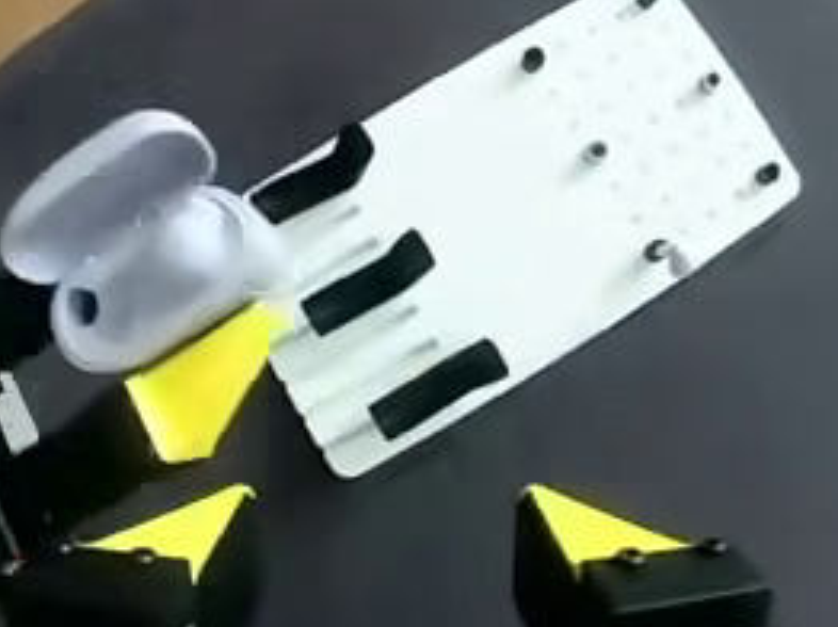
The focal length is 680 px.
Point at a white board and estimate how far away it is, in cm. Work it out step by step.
Position in the image: (535, 222)
Endpoints: (420, 87), (579, 343)
Size in the image = sqrt((579 - 420)^2 + (343 - 87)^2) = 301 px
Real size ≈ 15.7 cm
Distance from the camera = focal length * real size / size in the image = 680 * 15.7 / 301 = 35.5 cm
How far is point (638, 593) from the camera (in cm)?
7.6
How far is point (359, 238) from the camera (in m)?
0.347
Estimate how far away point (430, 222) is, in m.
0.346
